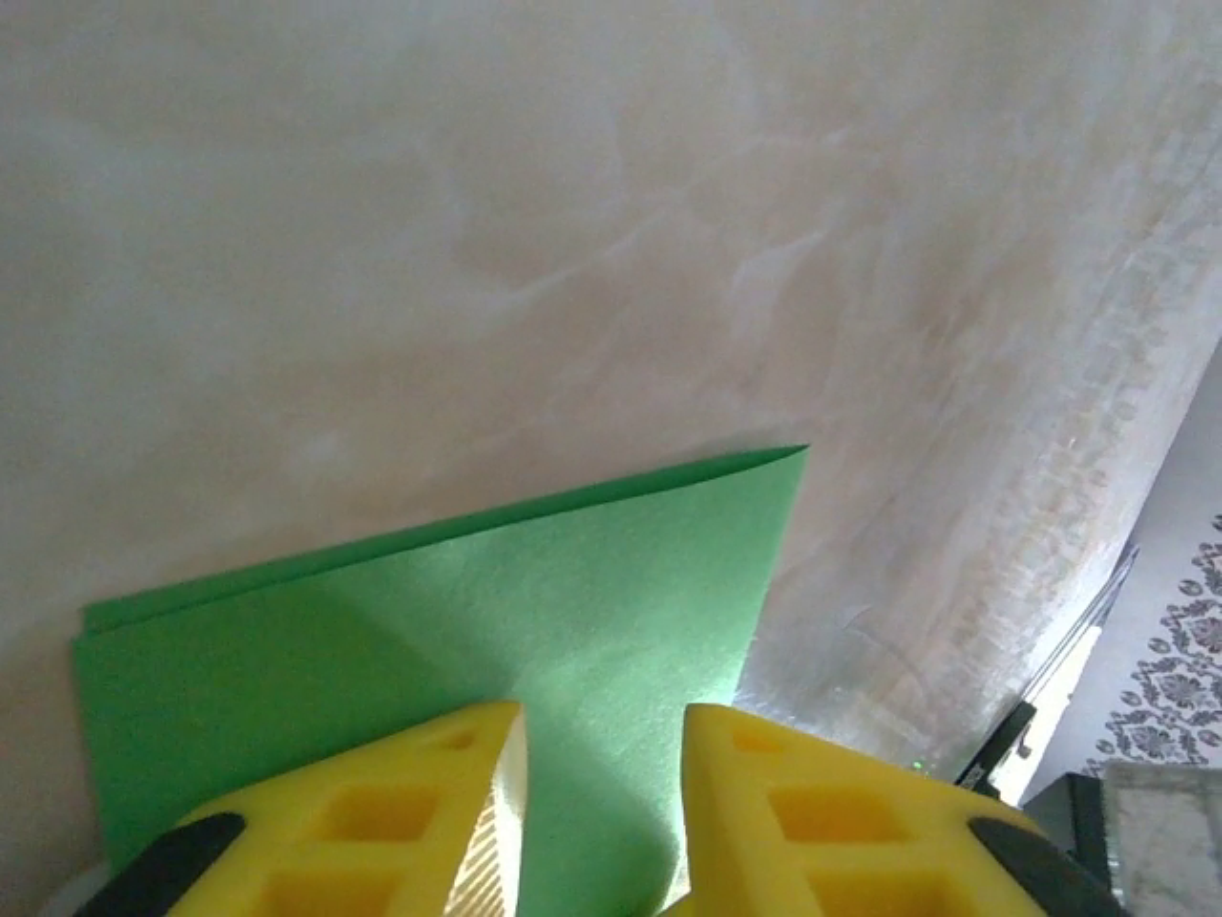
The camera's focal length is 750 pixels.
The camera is 6 cm above the work surface.
